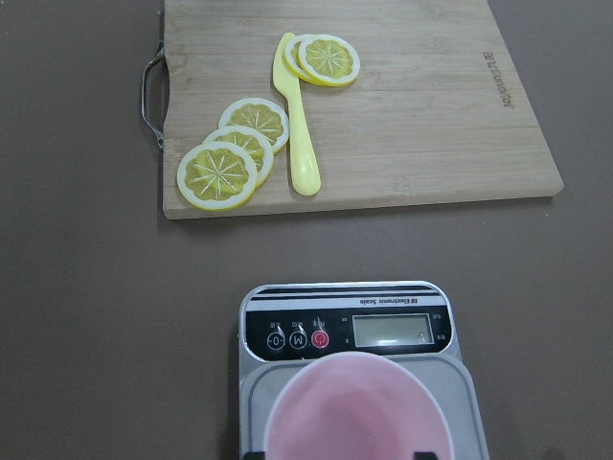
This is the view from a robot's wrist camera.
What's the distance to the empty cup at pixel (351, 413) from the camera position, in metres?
0.234
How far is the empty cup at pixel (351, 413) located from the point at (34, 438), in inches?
7.6
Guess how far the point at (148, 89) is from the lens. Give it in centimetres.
38.7
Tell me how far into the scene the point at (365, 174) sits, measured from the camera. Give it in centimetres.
35.8
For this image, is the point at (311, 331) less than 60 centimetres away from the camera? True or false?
true
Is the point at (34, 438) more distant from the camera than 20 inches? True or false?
false
